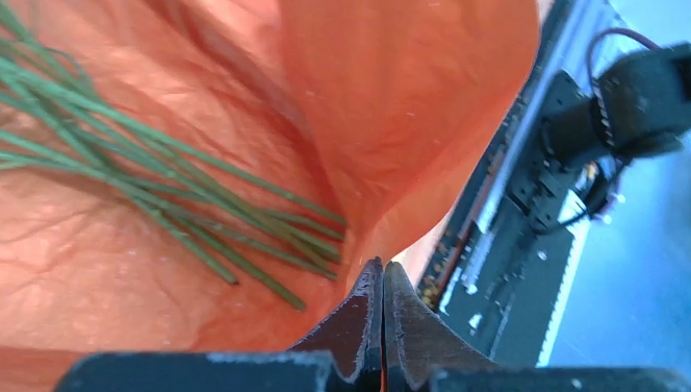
Point [668, 79] sits 34.9 cm from the camera.
The range from the camera to point [638, 222] is 52.1 cm.
In camera coordinates, point [510, 205] has a depth of 42.2 cm.
Measured in 3D, the distance from point [85, 32] to point [638, 222] is 58.3 cm.
Of point [249, 49] and point [85, 32], the more remote from the camera is point [249, 49].
distance from point [81, 23] to point [510, 205] is roughly 36.2 cm
The camera is separated from point [324, 192] by 33.2 cm.
The distance from the camera to point [81, 23] is 28.8 cm.
